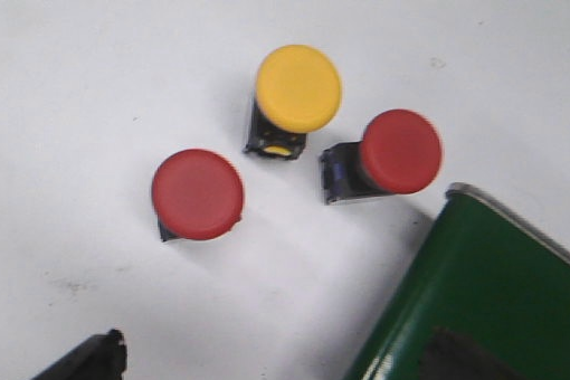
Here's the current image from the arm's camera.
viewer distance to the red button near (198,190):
0.23 m.
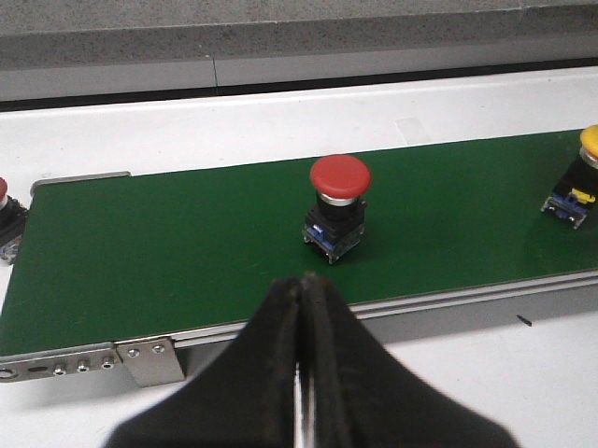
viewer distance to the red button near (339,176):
0.29 m.
